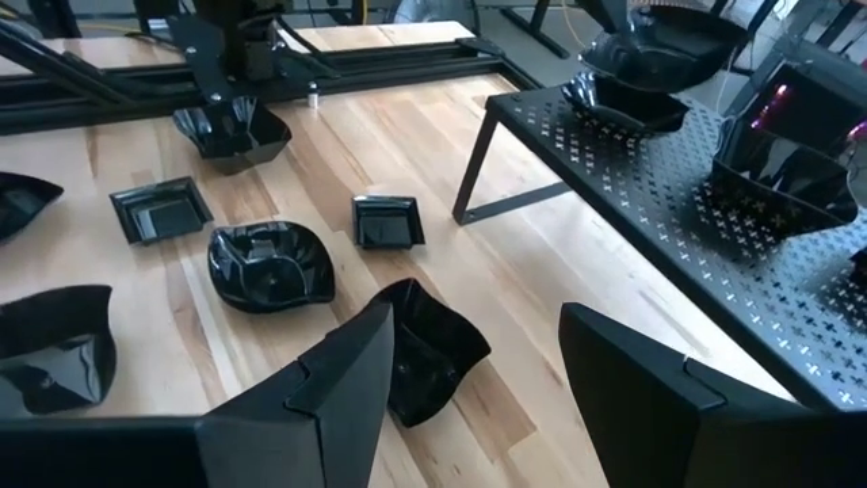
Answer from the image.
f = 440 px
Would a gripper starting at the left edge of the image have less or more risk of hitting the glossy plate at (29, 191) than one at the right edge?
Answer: More
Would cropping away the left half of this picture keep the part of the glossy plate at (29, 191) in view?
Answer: No
